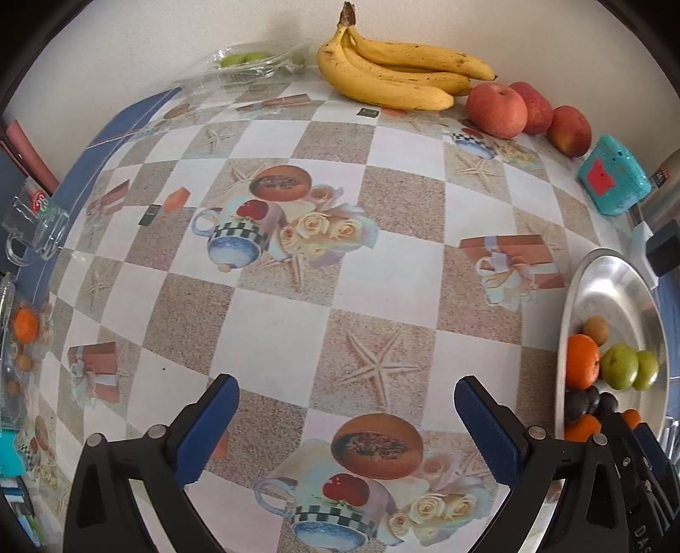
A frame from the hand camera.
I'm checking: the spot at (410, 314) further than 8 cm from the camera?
Yes.

